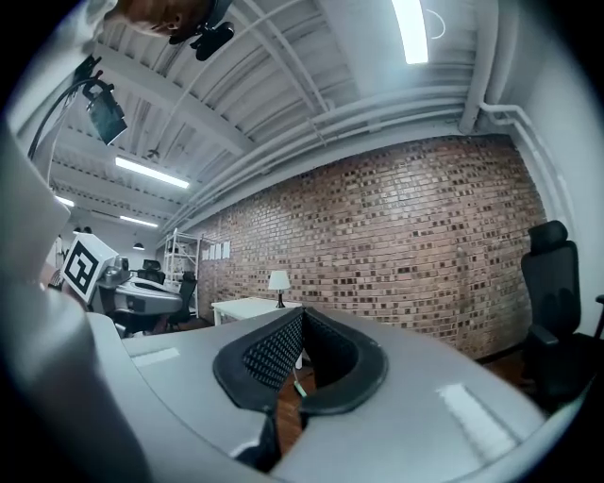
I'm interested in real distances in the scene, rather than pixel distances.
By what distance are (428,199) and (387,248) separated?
63.2cm

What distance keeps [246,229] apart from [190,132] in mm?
1726

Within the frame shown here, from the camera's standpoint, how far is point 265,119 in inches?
59.29

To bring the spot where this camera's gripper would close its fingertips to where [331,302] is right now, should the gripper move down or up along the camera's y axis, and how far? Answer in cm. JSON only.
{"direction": "down", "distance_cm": 58.2}

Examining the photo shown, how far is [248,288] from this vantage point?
1944 mm

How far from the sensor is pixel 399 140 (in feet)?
4.105

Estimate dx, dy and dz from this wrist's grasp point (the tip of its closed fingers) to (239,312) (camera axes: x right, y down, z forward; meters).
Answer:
(-0.590, 0.612, 1.043)

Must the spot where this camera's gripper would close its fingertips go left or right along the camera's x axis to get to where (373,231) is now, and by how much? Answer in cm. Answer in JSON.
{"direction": "right", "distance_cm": 66.3}

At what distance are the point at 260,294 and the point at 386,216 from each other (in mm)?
1773

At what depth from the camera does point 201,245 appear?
2959 mm

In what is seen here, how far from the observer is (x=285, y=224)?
1810 millimetres

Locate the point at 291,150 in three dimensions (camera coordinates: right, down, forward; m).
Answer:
(-0.186, -1.210, 1.745)

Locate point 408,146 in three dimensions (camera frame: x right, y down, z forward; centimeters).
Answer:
(114.4, -103.3, 121.0)

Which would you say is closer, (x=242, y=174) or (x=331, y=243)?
(x=331, y=243)

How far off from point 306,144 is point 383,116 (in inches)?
40.22

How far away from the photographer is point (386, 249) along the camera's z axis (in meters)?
1.208

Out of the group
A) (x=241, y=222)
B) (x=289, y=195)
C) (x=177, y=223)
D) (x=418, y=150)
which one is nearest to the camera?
(x=418, y=150)

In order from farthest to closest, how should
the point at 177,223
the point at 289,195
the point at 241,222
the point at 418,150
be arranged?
the point at 177,223 > the point at 241,222 > the point at 289,195 > the point at 418,150

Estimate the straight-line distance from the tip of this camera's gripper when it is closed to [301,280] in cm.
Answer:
151.5

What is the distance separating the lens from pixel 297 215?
174.2cm

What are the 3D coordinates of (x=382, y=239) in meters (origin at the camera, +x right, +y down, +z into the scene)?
(0.726, -0.005, 1.236)

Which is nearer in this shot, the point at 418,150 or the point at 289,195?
the point at 418,150

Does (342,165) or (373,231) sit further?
(342,165)

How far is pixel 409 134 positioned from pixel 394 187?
29.59 inches

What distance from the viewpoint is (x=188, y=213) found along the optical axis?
3129mm

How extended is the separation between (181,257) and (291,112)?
11.745 feet

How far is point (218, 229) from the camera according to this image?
265.5cm
